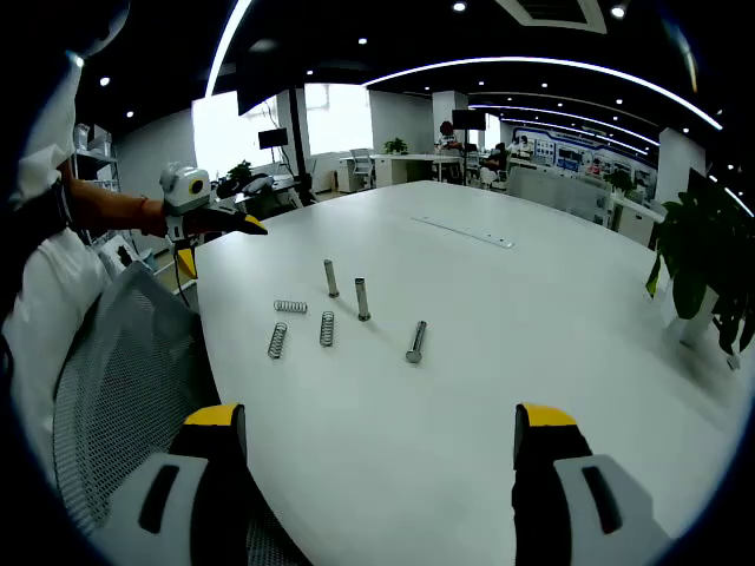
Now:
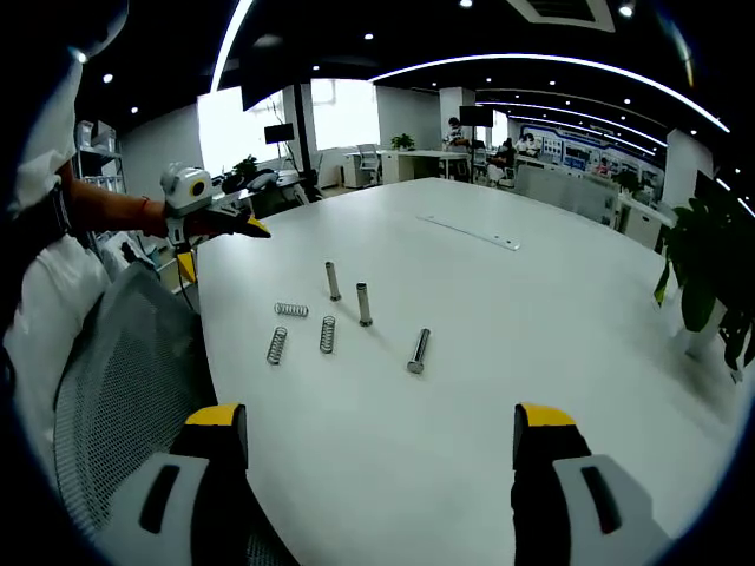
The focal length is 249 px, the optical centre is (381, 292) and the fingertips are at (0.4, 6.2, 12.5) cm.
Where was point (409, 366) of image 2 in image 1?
[408, 355]
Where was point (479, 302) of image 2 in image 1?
[474, 297]
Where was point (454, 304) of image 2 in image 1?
[450, 300]
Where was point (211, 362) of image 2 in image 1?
[212, 359]
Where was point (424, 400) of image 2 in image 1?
[422, 394]
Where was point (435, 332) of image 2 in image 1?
[432, 325]
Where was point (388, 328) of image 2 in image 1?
[386, 321]
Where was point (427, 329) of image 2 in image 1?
[424, 321]
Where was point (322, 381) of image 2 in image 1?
[322, 376]
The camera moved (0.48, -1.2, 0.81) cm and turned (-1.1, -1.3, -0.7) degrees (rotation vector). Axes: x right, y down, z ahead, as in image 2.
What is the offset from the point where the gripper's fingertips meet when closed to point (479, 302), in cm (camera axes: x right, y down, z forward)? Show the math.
Same point in image 1: (474, 297)
Lens distortion: small
With the camera's turn undone = (474, 297) rotated by (1.1, 1.3, 0.7) degrees = (480, 293)
Shift in y = 293 − 302 = -9 px, too small to triangulate
Depth by eye ≈ 33.7 cm
Right of the camera ≈ 13.9 cm
Down from the camera ≈ 1.4 cm
Offset = (right, down, depth) − fingertips = (13.9, 1.4, 33.7) − (0.4, 6.2, 12.5) = (13.5, -4.8, 21.2) cm
Between the fingers? no
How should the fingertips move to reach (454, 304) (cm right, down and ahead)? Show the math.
Same point in image 1: (450, 300)
Lens distortion: small
With the camera's turn undone = (450, 300) rotated by (1.1, 1.3, 0.7) degrees = (456, 296)
Shift in y = 296 − 304 = -8 px, too small to triangulate
Depth by eye ≈ 33.7 cm
Right of the camera ≈ 10.2 cm
Down from the camera ≈ 1.7 cm
Offset = (right, down, depth) − fingertips = (10.2, 1.7, 33.7) − (0.4, 6.2, 12.5) = (9.8, -4.5, 21.2) cm
Between the fingers? no
